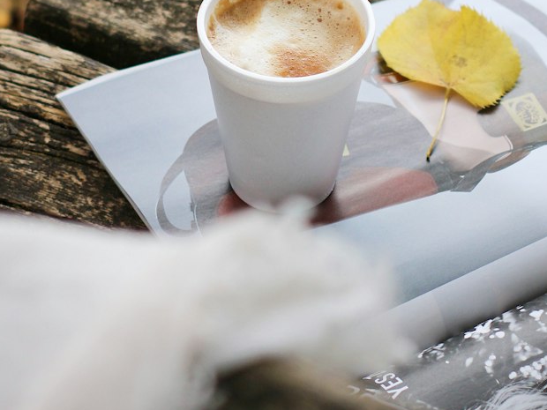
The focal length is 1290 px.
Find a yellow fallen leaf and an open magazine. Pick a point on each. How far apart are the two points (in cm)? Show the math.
Yellow fallen leaf: pixel (452, 53), depth ≈ 60.9 cm
Open magazine: pixel (476, 169), depth ≈ 58.0 cm
Gap in the image plane ≈ 5.2 cm
Depth gap = 60.9 − 58.0 = 2.9 cm
Distance = √(gap in the image plane² + depth gap²) = √(5.2² + 2.9²) = 6.0 cm
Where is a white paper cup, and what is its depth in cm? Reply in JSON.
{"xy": [285, 110], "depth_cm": 51.1}
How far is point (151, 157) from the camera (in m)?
0.578
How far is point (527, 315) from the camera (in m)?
0.538
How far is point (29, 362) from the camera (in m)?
0.324
